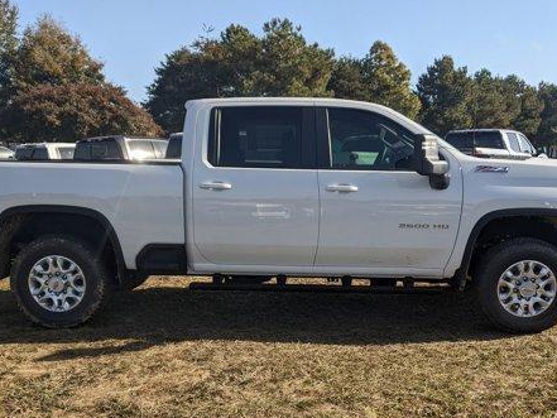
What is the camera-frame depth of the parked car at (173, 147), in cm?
677.7
